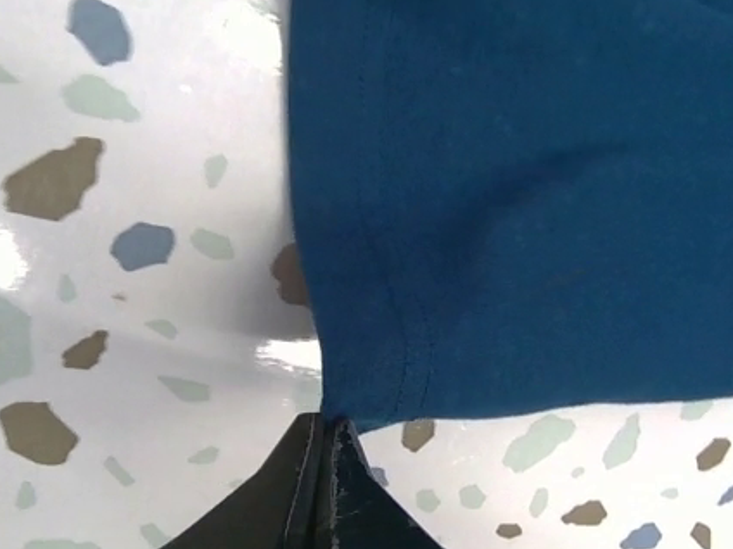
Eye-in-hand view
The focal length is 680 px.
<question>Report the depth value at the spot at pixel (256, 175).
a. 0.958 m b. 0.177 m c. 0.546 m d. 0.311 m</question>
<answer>b.</answer>
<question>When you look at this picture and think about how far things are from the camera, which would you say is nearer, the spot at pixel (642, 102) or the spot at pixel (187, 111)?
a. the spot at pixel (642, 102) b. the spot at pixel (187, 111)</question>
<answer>b.</answer>
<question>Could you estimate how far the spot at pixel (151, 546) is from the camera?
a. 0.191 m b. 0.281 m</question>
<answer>a.</answer>
